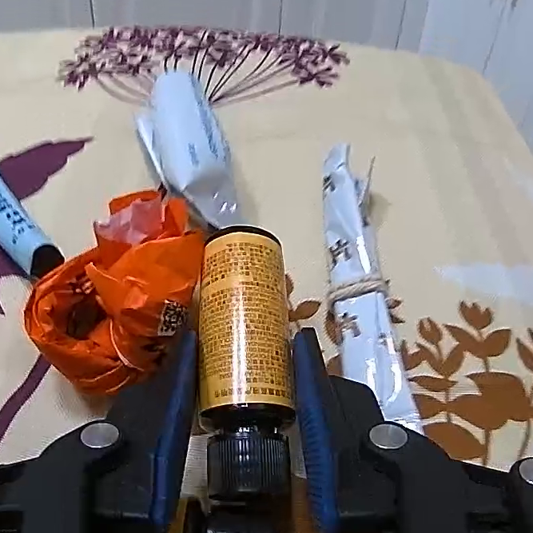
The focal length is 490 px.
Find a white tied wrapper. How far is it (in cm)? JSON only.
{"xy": [367, 342], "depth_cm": 13.9}
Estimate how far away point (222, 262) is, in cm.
12.9
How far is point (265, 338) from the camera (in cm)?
11.5
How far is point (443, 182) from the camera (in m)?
0.208
